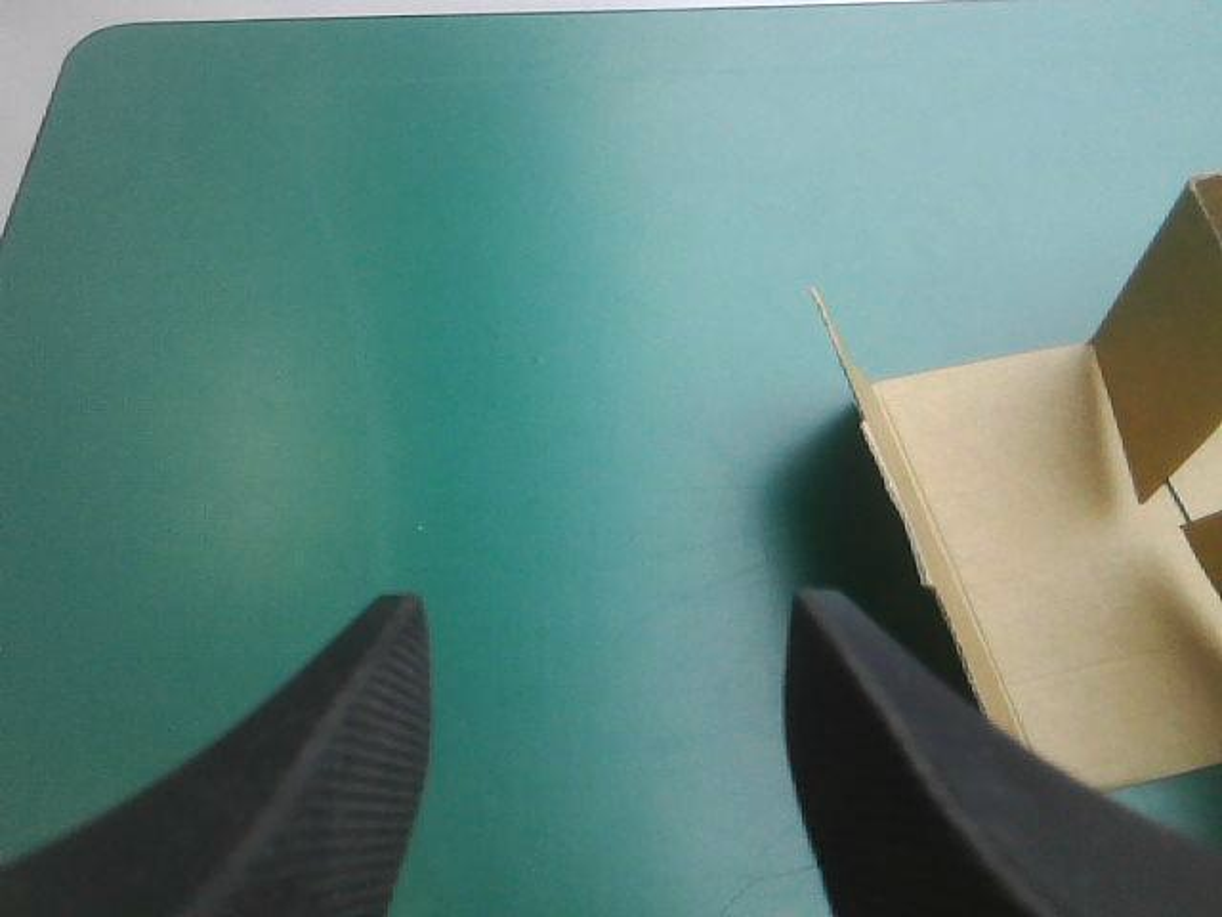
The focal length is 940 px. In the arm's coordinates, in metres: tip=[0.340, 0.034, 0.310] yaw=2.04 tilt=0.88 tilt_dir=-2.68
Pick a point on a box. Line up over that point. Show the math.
Box: at (1054, 476)
Where the gripper would land: (615, 845)
Error right in the picture ~ 0.183 m
Error up in the picture ~ 0.131 m
Picture right, in the arm's axes = (cos(yaw), sin(yaw)) = (cos(2.04), sin(2.04)) = (-0.452, 0.892)
Picture up, in the arm's axes = (-sin(yaw), cos(yaw)) = (-0.892, -0.452)
Move = error right * picture right + error up * picture up = 0.183 * (-0.452, 0.892) + 0.131 * (-0.892, -0.452) = (-0.200, 0.104) m
New position = tip + move = (0.340, 0.034) + (-0.200, 0.104) = (0.140, 0.138) m
Distance to move = sqrt((-0.200)**2 + 0.104**2) = 0.225 m
Lined up before moving (within 0.02 m)? 0.225 >= 0.02, so no
